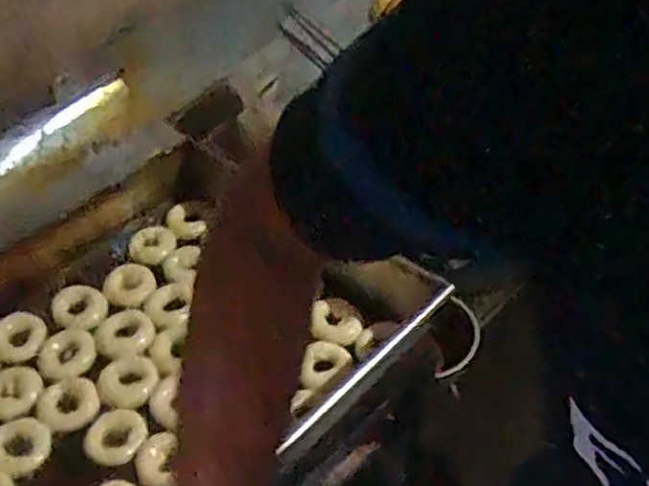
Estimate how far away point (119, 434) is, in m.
0.834
